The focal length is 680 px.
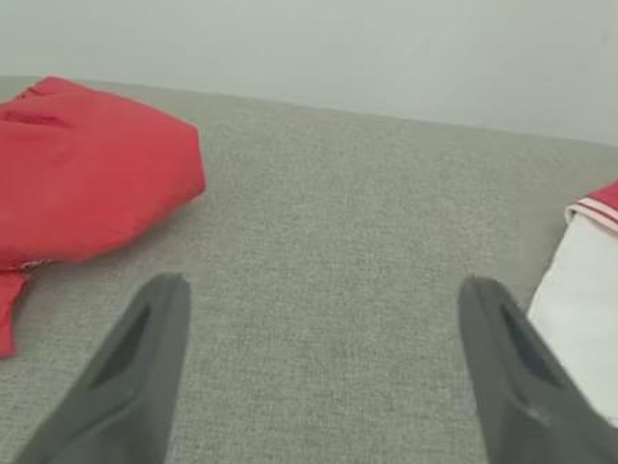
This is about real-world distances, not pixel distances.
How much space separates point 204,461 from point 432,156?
0.241 meters

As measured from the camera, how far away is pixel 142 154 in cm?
28.4

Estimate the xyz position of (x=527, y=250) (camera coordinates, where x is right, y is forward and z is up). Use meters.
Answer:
(0.100, 0.313, -0.009)

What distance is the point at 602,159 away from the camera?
0.430m

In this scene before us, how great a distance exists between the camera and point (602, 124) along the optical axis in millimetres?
644

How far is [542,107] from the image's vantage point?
63.9cm

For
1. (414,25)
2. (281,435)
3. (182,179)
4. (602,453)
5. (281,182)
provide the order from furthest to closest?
(414,25) > (281,182) > (182,179) > (281,435) > (602,453)

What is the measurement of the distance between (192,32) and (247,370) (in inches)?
17.78

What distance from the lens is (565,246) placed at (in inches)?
12.01

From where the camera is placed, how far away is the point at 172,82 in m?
0.642

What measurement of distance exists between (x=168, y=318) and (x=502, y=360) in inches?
1.78

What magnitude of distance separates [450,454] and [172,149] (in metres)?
0.164

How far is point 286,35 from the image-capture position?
614mm

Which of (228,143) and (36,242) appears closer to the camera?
(36,242)

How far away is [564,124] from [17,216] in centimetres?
53.3

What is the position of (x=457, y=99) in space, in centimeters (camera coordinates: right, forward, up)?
(13.9, 63.8, 12.4)

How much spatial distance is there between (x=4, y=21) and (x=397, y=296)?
1.696 ft

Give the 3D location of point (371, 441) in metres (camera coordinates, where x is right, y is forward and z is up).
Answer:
(0.020, 0.220, -0.067)

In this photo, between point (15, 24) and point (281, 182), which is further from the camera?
point (15, 24)

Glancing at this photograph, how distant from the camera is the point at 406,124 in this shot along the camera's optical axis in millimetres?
441

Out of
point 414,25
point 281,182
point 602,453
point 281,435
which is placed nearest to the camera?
point 602,453

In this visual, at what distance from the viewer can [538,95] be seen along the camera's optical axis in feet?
2.074

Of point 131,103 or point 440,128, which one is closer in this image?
point 131,103
